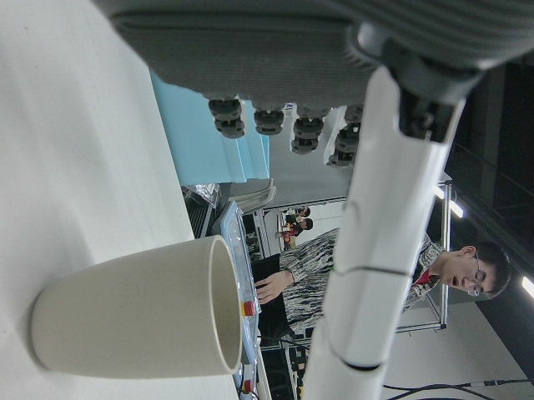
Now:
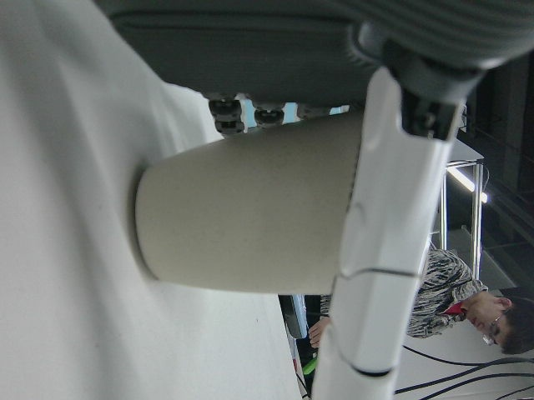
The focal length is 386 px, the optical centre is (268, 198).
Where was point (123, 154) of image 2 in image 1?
[27, 282]
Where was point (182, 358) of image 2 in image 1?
out of view
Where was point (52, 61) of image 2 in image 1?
out of view
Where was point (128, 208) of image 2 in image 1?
[28, 324]
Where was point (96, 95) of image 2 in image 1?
[3, 249]
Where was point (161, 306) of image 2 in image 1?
[56, 389]
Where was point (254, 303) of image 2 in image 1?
hidden
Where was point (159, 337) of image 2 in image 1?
out of view
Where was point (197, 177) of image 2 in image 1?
[70, 312]
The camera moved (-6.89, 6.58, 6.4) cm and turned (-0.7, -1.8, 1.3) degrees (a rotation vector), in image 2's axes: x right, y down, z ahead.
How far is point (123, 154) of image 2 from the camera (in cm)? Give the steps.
Match in image 1: (27, 282)
Lens distortion: small
With the camera's turn undone = (27, 282) rotated by (0.7, 1.8, -1.3) degrees = (46, 281)
Shift in y = 281 - 154 = 127 px
Pixels from centre = 281 - 198 = 83 px
Depth = (focal length * move down - pixels from centre * move ahead) / shift = (386 * 6.58 - 83 * 6.4) / 127 = (2539.88 - 531.2) / 127 = 2008.68 / 127 = 15.8 cm
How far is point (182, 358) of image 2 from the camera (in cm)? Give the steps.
Match in image 1: out of view, so can't triangulate
Depth ≈ 18.2 cm
